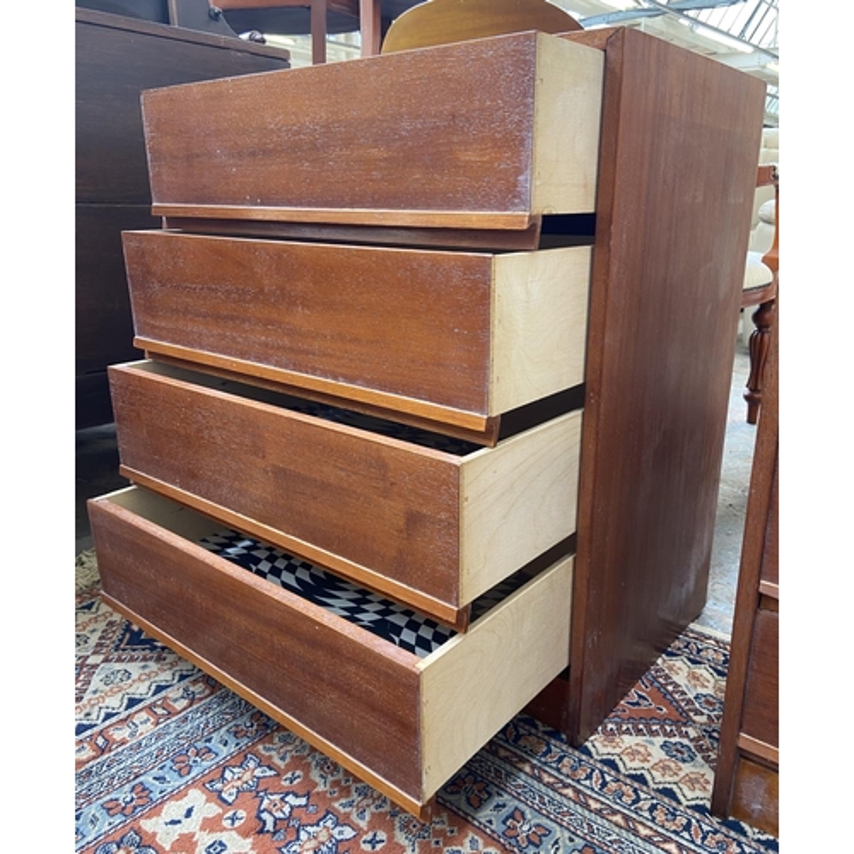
How long is it, the wooden side panel at (658,352)?
Answer:
approx. 0.90 m
Edge to edge, how wide is the teak chest of drawers at (432,385)?
Answer:
approx. 0.75 m
